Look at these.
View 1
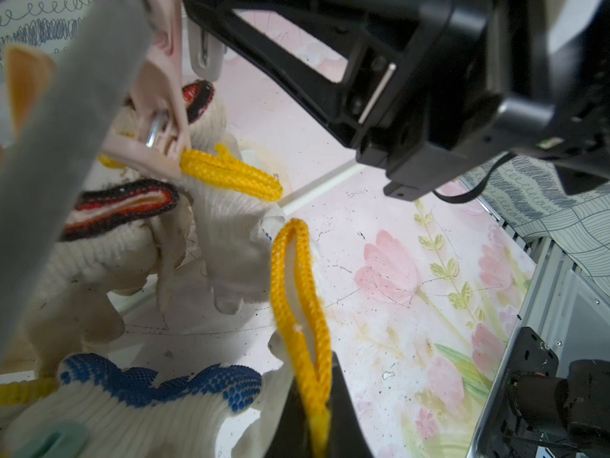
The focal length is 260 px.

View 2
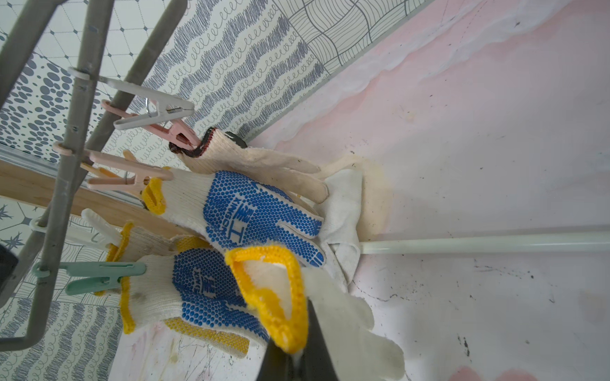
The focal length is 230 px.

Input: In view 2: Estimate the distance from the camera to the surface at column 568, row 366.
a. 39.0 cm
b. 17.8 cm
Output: b
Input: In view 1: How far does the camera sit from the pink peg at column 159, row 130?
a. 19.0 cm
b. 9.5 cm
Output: b
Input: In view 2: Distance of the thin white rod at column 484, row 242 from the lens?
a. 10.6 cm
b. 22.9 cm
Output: b
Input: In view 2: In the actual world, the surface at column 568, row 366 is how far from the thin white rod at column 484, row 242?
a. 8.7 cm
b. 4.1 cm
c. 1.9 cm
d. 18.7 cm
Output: a
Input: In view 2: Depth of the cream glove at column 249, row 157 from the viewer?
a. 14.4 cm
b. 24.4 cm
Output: b
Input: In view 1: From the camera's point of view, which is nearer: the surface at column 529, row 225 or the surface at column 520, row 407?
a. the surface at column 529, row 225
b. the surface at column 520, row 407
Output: b
